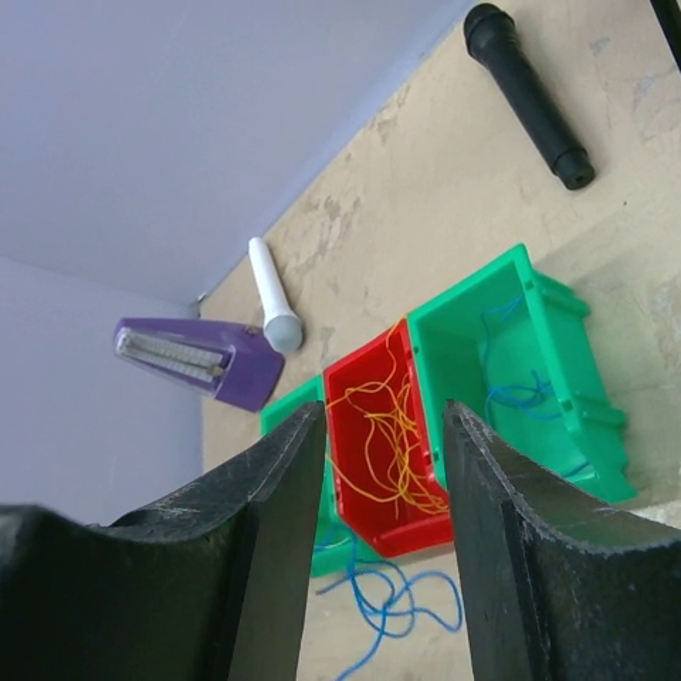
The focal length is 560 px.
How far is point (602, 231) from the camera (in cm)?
43.6
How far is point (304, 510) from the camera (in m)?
0.115
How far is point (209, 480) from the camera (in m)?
0.091
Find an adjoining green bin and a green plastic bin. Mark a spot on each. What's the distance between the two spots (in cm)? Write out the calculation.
Adjoining green bin: pixel (502, 339), depth ~ 48.4 cm
Green plastic bin: pixel (332, 554), depth ~ 53.4 cm
Gap in the image plane ~ 25.5 cm
Depth gap = 53.4 - 48.4 = 5.0 cm
Straight-line distance = sqrt(gap in the image plane**2 + depth gap**2) = sqrt(25.5**2 + 5.0**2) = 26.0 cm
